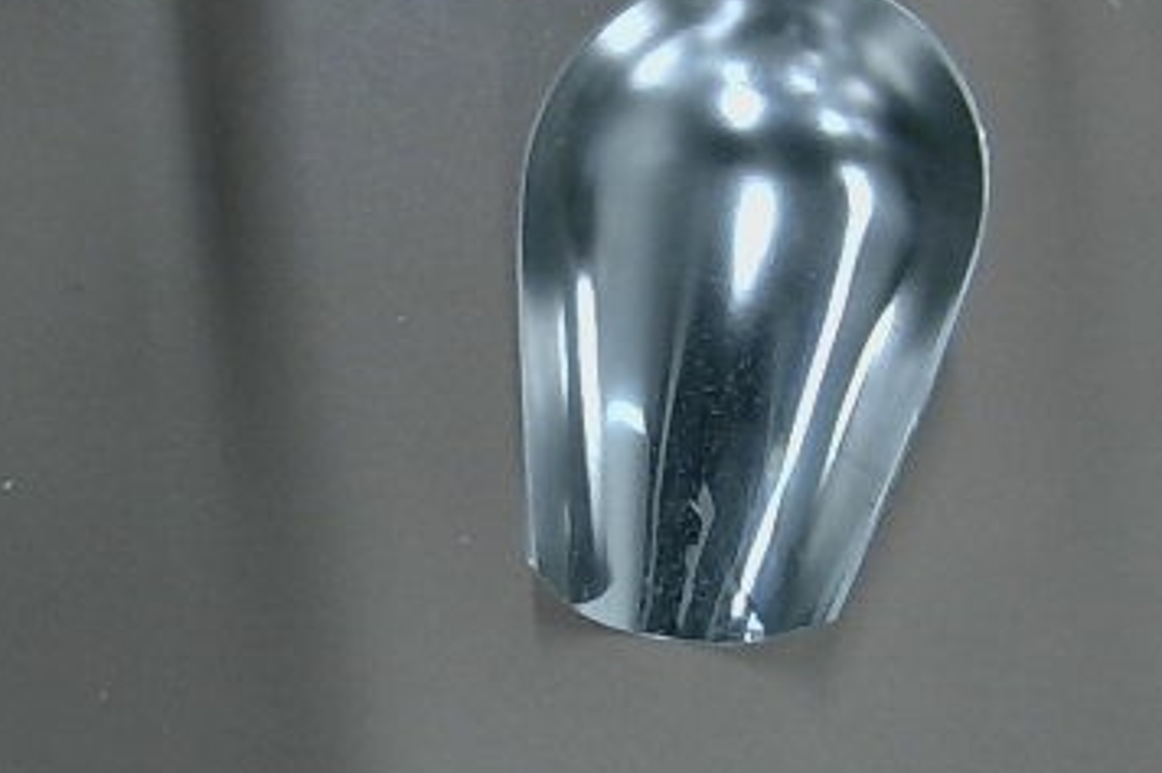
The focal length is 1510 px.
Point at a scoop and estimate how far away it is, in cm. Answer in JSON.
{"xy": [745, 344], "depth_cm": 32.9}
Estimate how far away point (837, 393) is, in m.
0.330
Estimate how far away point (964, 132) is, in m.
0.318
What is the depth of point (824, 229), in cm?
32.5
